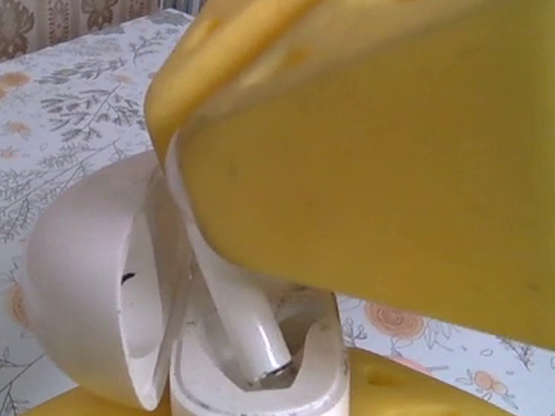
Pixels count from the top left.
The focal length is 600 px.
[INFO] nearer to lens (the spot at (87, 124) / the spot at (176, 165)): The spot at (176, 165)
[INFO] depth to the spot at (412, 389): 8 cm
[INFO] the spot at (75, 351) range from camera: 6 cm
